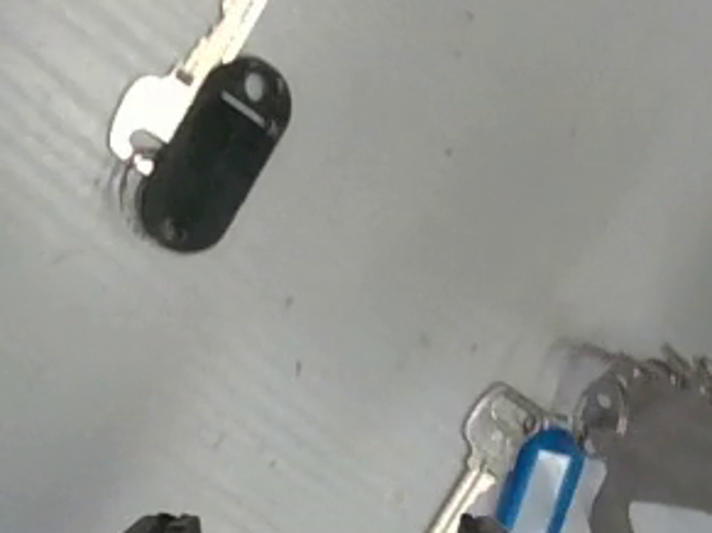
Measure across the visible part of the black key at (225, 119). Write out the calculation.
Physical size ~ 3.3 cm
Edges: (151, 75), (276, 149)
Size in the image = sqrt((276 - 151)**2 + (149 - 75)**2) = 145 px
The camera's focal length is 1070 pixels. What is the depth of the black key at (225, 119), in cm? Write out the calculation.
Depth = focal length * physical size / size in the image = 1070 * 3.3 / 145 = 24.4 cm
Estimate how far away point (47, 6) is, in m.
0.23
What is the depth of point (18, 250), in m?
0.24
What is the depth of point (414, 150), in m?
0.27
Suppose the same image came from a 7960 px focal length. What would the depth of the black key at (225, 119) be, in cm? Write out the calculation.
Depth = focal length * physical size / size in the image = 7960 * 3.3 / 145 = 181.2 cm
